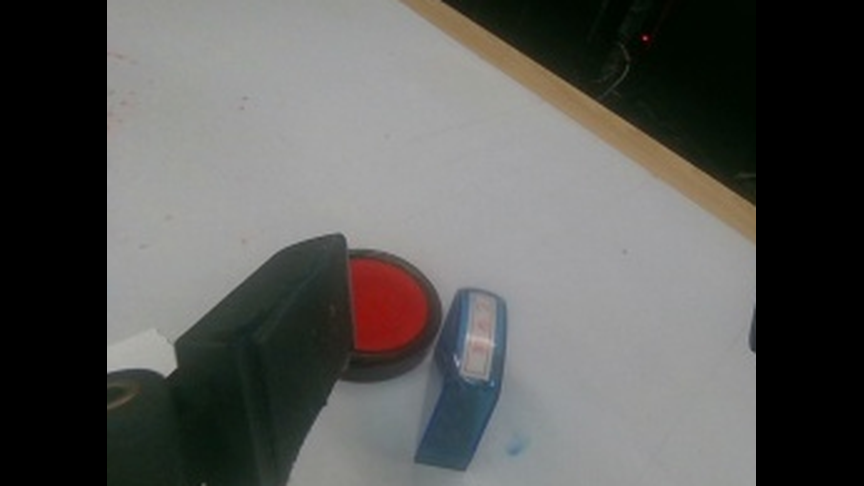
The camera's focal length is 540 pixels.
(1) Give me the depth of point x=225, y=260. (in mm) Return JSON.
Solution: {"answer_mm": 270}
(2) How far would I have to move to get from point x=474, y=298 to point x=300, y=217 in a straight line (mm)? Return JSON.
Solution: {"answer_mm": 132}
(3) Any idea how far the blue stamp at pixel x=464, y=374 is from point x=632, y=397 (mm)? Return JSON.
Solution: {"answer_mm": 117}
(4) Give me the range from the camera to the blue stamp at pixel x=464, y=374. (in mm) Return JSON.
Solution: {"answer_mm": 181}
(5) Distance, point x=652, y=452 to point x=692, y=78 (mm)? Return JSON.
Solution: {"answer_mm": 1716}
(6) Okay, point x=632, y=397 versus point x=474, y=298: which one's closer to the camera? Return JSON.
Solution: {"answer": "point x=474, y=298"}
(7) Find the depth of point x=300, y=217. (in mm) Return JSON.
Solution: {"answer_mm": 301}
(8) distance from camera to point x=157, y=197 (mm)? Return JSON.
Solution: {"answer_mm": 292}
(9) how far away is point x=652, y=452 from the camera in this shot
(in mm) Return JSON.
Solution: {"answer_mm": 232}
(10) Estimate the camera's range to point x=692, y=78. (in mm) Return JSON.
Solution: {"answer_mm": 1649}
